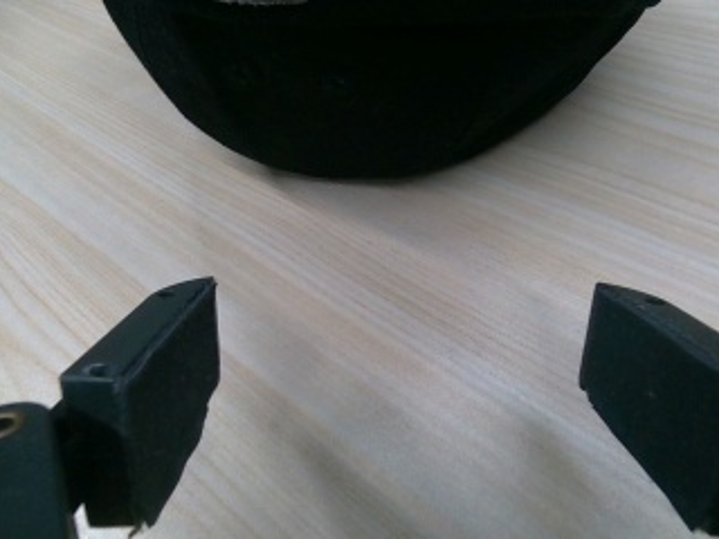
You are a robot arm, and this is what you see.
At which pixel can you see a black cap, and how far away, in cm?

column 371, row 77, 11.9 cm

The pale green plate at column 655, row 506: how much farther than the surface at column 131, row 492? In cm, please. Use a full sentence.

I can't see the pale green plate here.

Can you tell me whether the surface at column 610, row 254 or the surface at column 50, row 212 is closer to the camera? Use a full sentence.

Measured from the camera, the closer of the surface at column 610, row 254 and the surface at column 50, row 212 is the surface at column 610, row 254.

